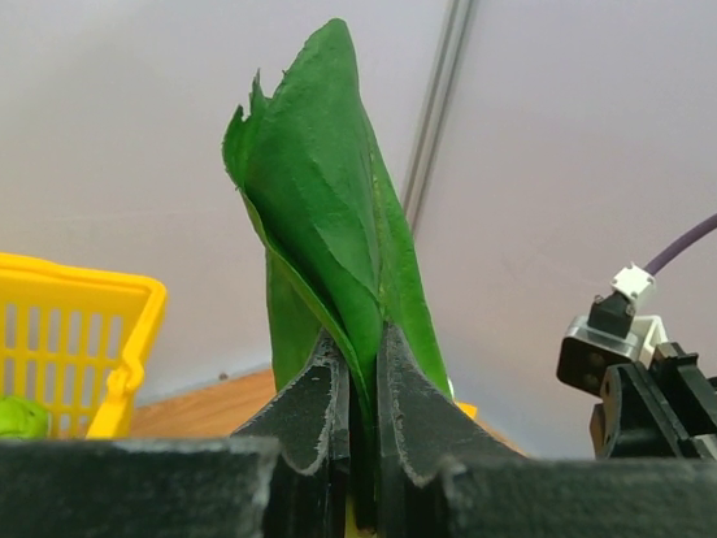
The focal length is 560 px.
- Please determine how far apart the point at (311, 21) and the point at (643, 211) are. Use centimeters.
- ~45.8 cm
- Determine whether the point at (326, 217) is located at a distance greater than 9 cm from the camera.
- yep
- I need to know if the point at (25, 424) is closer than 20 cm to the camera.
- nope
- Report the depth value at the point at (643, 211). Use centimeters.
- ~66.8 cm
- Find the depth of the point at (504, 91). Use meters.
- ~0.778 m
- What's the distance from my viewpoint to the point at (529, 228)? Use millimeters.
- ~781 mm
